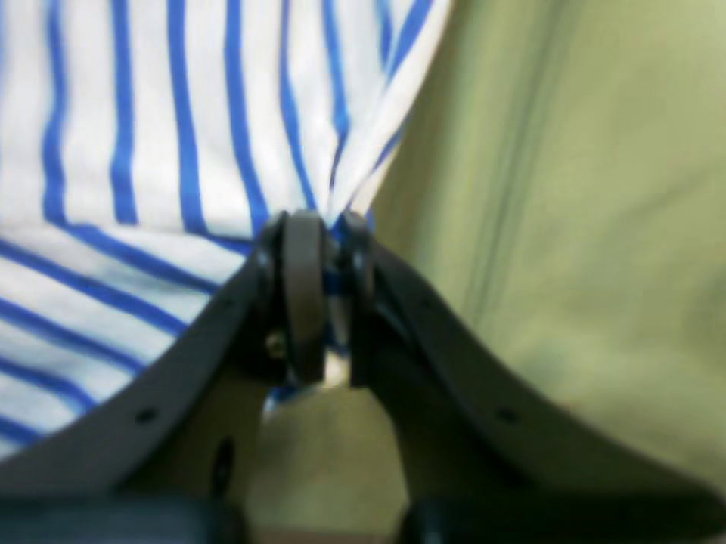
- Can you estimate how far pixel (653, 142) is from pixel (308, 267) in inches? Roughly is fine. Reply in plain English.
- Approximately 6 in.
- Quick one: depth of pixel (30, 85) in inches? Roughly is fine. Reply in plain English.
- Maybe 5 in.
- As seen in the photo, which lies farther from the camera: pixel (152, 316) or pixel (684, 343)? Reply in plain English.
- Pixel (684, 343) is more distant.
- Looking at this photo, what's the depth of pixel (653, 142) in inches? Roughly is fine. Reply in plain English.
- It's about 7 in away.
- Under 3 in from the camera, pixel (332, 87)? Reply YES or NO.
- NO
